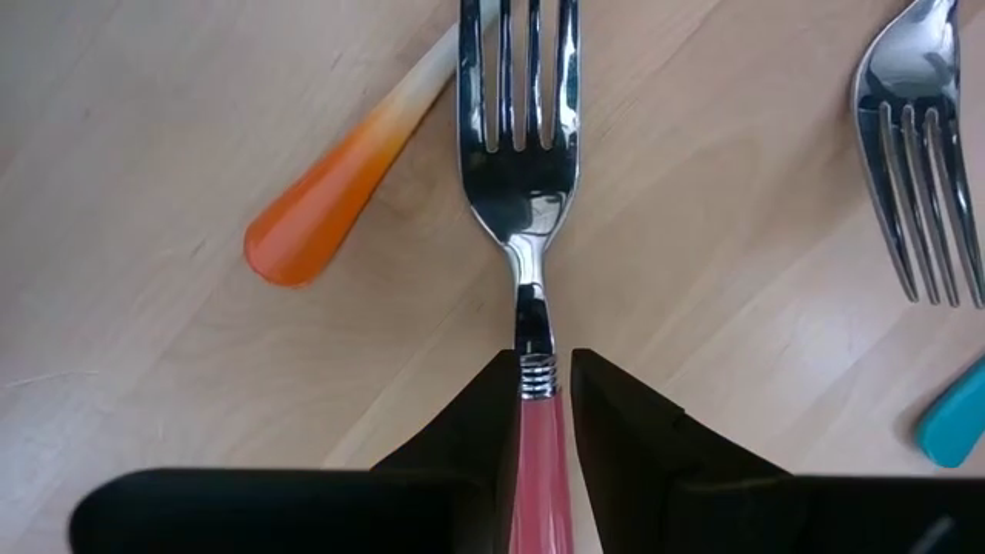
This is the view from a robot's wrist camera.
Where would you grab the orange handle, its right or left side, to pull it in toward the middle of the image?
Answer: right
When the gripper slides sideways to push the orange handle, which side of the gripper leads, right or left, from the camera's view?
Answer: left
